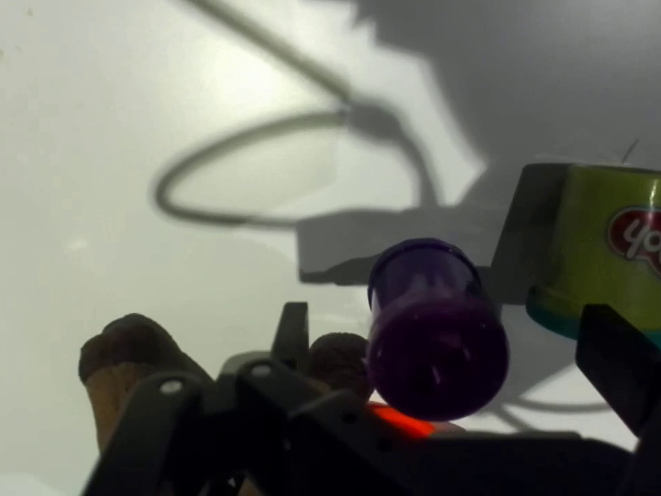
> For the longest reach from an image edge to the upright purple container seen at column 437, row 365, should the arm enter from the left or right edge?
left
> Is the green Play-Doh tub seen at column 620, row 241 neither right of the centre nor in the exact middle of the photo?
no
> Suppose the image is cut in two down the middle and only the right piece is saved. Is the part of the green Play-Doh tub seen at column 620, row 241 in the saved piece?
yes
